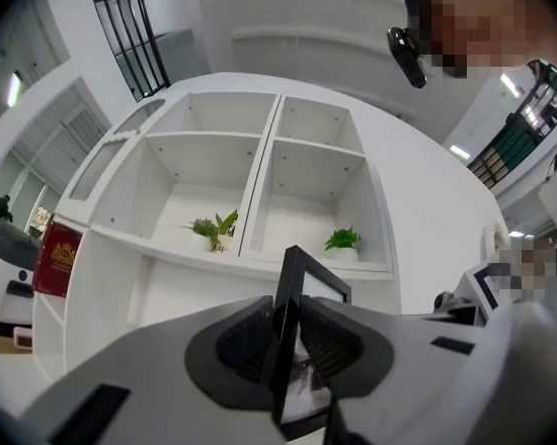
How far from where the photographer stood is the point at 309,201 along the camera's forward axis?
0.573 metres

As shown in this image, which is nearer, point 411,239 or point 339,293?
point 339,293

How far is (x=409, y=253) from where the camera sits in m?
0.492

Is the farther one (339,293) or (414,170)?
(414,170)

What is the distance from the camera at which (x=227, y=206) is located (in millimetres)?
538

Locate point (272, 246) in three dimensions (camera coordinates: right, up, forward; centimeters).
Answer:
(-1.8, -7.9, 49.9)

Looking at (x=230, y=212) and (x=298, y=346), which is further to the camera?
(x=230, y=212)

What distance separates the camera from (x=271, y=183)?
1.647ft

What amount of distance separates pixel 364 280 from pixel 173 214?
0.628 m

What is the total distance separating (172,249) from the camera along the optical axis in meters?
0.237

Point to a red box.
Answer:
(58, 260)

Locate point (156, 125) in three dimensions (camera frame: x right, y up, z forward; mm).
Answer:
(-415, 327, 389)

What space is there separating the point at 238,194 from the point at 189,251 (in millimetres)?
358

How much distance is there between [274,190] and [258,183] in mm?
257

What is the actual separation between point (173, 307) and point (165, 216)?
0.333m

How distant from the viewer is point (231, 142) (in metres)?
0.383

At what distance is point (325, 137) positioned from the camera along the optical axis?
2.031 feet

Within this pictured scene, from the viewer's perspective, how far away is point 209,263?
266mm

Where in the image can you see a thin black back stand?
[333,436]
